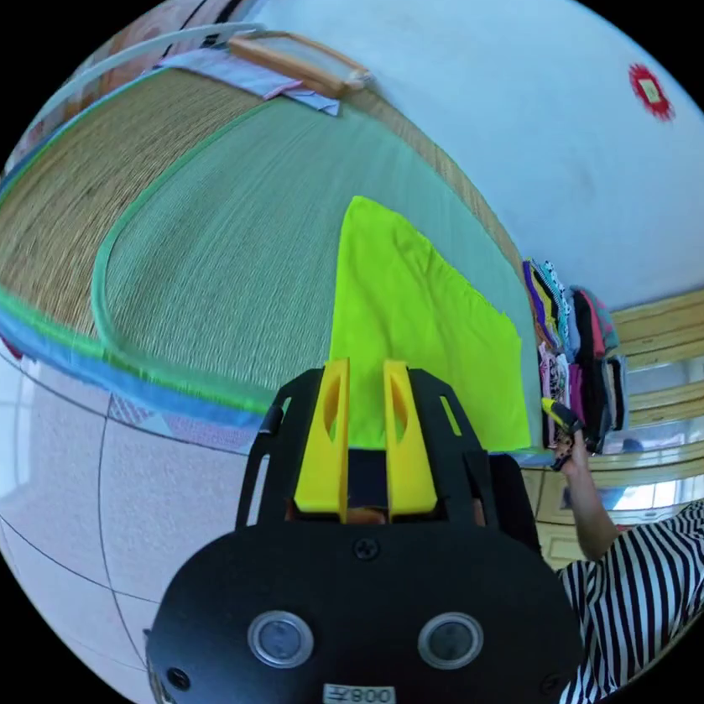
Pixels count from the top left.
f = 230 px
Input: How far away does point (372, 345) sit from the point where this was shot? [centimeters] Number only.
Output: 29.1
Input: Now determine: point (399, 167) or point (535, 330), which is farther from the camera?
Output: point (535, 330)
Input: Determine the additional camera distance of point (457, 299) over point (304, 232). [centimeters] Number only.
Output: 14.3
Input: What depth does the camera see point (394, 179) at? [centimeters] Number only.
Output: 48.2
Input: What is the depth value of point (393, 184)? [centimeters] Number only.
Output: 47.4
